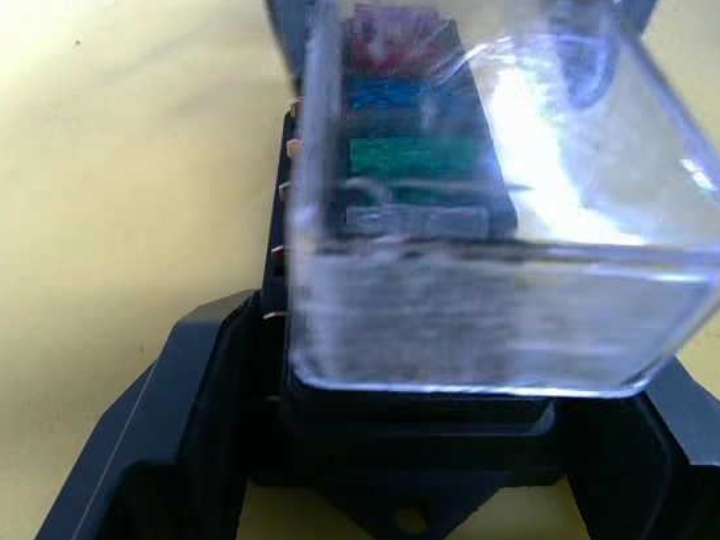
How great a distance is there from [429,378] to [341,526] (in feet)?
0.126

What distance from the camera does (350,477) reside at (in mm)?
80

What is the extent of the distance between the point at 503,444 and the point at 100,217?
11.0 centimetres

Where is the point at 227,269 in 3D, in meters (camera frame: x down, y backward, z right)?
(0.000, -0.119, -0.031)

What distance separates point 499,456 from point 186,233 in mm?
88

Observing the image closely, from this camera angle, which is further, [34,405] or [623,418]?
[34,405]

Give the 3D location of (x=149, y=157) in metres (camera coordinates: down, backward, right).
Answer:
(-0.032, -0.145, -0.060)

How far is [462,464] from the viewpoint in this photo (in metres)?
0.080

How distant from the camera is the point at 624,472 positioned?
0.068 m

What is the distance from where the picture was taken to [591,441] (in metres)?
0.074

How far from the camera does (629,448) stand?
0.219 ft

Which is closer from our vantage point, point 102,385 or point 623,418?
point 623,418

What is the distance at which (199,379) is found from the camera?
0.064 metres

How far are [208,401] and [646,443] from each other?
0.054 metres

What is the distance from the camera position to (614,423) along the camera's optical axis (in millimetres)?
69

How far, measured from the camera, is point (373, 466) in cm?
7.9

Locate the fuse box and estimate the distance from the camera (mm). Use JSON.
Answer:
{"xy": [412, 476], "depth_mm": 81}
